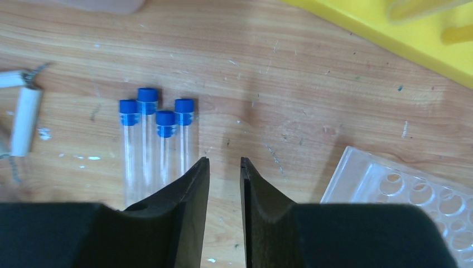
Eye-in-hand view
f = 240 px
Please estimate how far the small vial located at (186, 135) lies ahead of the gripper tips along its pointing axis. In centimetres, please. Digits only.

2.9

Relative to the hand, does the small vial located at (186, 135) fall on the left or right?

left

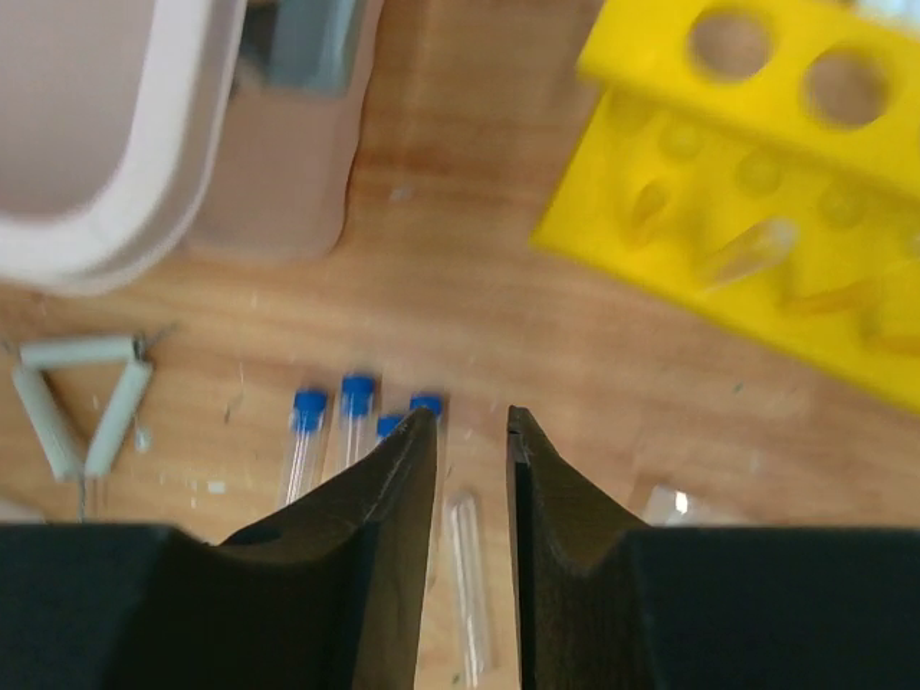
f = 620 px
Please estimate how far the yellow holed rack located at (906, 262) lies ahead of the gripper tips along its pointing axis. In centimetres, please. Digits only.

8.6

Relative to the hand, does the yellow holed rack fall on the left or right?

right

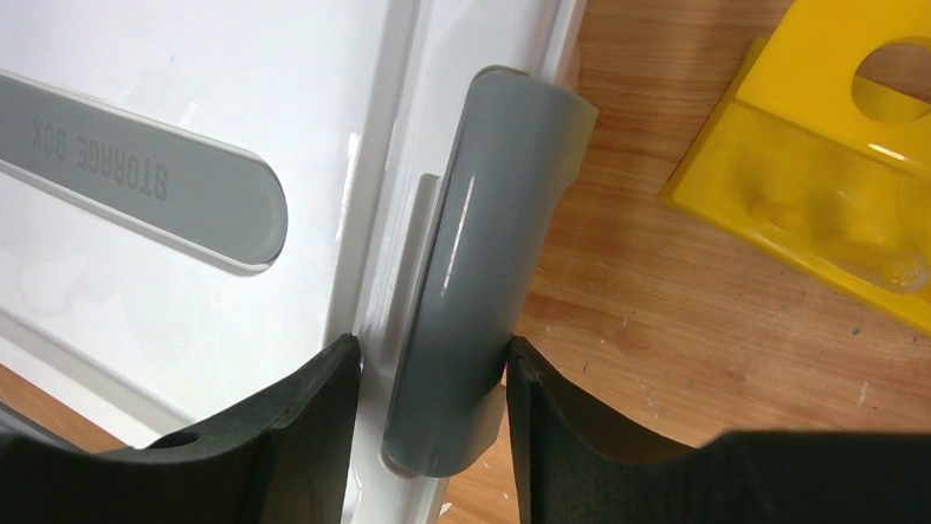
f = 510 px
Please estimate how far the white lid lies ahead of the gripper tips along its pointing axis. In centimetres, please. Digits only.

1.7

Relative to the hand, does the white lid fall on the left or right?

left

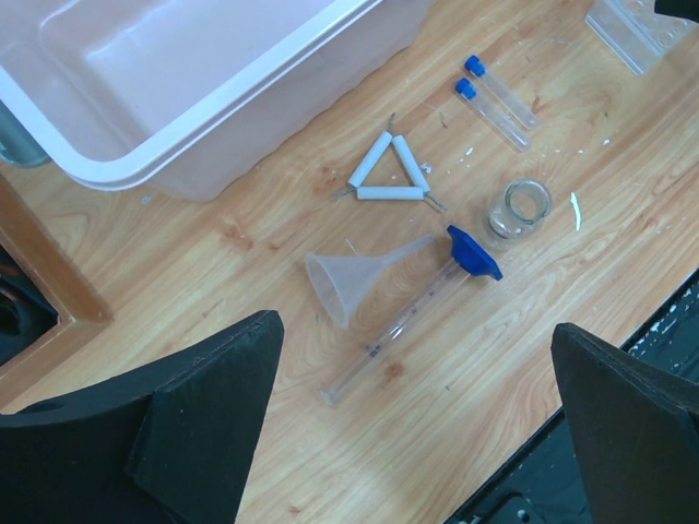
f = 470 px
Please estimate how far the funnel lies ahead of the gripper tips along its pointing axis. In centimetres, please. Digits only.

14.6

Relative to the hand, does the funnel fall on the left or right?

left

